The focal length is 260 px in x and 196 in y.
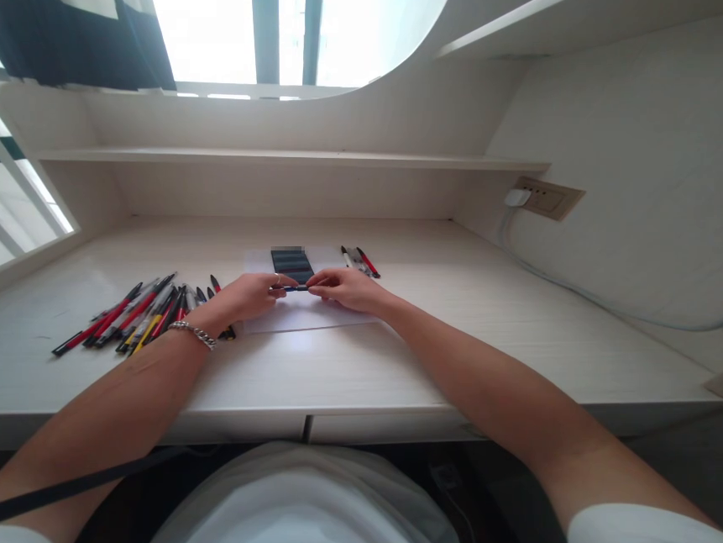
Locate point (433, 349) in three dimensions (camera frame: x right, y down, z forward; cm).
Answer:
(7.4, 11.3, 32.1)

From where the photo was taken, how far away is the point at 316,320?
0.389m

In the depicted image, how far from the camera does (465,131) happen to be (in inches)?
26.18

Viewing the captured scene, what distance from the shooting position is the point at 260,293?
327 millimetres

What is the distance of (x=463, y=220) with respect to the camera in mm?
912

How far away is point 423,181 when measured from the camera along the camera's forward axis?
912 millimetres

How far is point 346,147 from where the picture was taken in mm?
674

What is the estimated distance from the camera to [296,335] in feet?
1.180

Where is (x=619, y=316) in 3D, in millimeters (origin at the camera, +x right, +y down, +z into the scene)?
(408, 97, 549)

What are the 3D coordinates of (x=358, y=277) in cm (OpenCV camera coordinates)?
(-0.7, 1.1, 38.0)

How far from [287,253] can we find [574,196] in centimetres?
57.2

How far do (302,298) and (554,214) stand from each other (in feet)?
1.814

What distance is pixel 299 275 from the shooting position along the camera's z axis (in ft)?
1.617

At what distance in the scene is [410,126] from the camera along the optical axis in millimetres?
658
